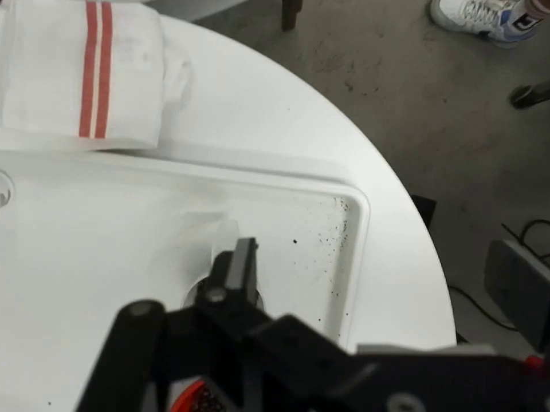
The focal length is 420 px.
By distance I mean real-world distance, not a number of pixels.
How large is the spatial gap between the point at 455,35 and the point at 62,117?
1.250 meters

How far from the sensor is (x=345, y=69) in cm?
129.8

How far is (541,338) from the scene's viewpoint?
126 mm

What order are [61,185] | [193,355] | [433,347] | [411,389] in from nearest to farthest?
1. [411,389]
2. [193,355]
3. [61,185]
4. [433,347]

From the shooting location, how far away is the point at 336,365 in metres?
0.084

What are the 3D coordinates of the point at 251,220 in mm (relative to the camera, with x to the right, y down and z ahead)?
(-26, 17, 481)

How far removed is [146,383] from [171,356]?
0.078ft

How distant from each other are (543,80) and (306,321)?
127.3 cm

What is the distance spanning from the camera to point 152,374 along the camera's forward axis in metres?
0.089

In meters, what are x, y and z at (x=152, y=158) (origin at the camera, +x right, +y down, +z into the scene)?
(-0.133, -0.052, 0.463)

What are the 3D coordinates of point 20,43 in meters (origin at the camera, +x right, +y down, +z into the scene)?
(-0.243, -0.155, 0.411)

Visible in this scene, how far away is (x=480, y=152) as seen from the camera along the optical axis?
132.4 centimetres

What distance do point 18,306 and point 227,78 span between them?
0.345 meters

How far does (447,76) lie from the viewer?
1302mm

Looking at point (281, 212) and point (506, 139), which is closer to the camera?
point (281, 212)

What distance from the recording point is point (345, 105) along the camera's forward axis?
1.308 metres

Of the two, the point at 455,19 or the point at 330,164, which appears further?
the point at 455,19

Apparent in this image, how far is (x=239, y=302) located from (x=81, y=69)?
1.283 feet

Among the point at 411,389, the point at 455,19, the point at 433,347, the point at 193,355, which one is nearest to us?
the point at 411,389

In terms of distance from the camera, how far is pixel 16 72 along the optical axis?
40.5 centimetres

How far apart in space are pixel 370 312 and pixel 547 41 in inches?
50.04

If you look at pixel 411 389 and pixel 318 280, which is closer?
pixel 411 389

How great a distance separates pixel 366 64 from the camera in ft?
4.255
